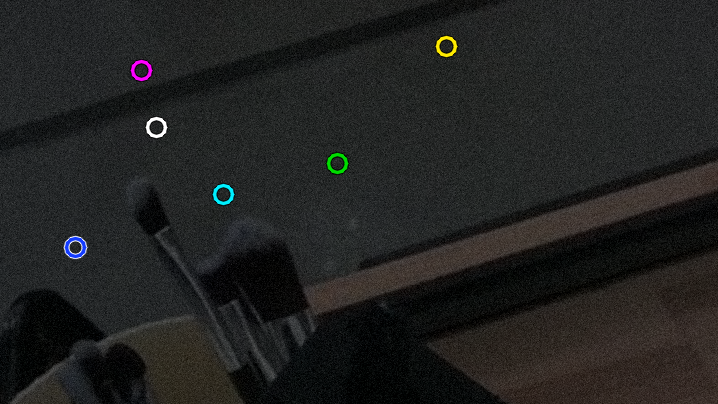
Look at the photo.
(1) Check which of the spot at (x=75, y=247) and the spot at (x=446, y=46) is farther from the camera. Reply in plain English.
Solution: Seen from the camera, of the spot at (x=75, y=247) and the spot at (x=446, y=46) the further one is the spot at (x=446, y=46).
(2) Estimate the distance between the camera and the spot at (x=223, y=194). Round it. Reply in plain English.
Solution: The distance from the camera to the spot at (x=223, y=194) is 4ft.
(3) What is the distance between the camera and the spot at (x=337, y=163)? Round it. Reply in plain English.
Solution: Seen from the camera, the spot at (x=337, y=163) lies at a depth of 4ft.
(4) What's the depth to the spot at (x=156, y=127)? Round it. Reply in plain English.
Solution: From the lens, the spot at (x=156, y=127) is about 5ft away.
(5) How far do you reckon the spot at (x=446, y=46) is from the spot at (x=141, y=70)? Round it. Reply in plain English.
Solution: The direct distance between the spot at (x=446, y=46) and the spot at (x=141, y=70) works out to 3ft.
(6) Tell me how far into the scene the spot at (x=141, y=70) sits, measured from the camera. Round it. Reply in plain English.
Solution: The picture puts the spot at (x=141, y=70) at a depth of 5ft.
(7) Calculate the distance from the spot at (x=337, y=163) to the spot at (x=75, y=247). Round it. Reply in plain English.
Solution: The distance of the spot at (x=337, y=163) from the spot at (x=75, y=247) is about 2ft.
